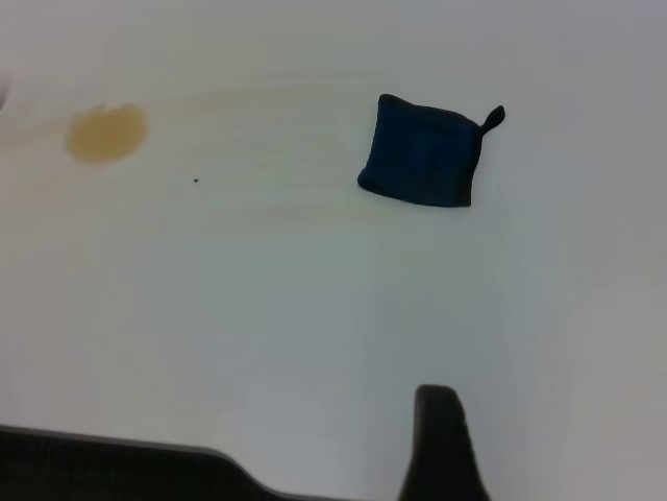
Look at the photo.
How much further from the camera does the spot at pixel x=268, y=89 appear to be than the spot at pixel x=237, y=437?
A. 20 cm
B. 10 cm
A
